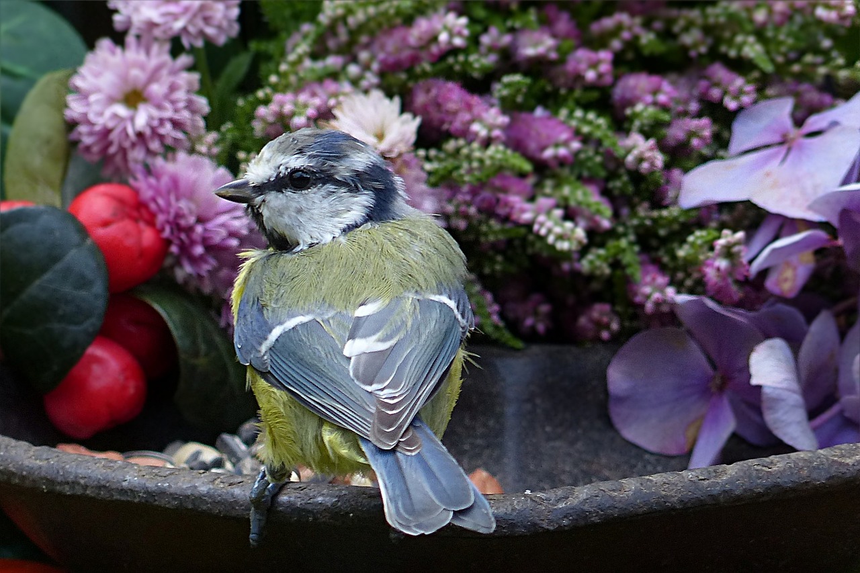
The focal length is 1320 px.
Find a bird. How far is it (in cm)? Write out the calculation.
Position in the image: (353, 330)
Edge pixels: (301, 131), (401, 530)
Size in pixels = √((401 − 301)² + (530 − 131)²) = 411 px
Real size ≈ 7.8 cm
Depth = focal length × real size ÷ size in pixels = 1320 × 7.8 ÷ 411 = 25.1 cm
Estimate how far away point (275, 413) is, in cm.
25.2
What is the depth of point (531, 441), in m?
0.348
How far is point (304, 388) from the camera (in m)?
0.238
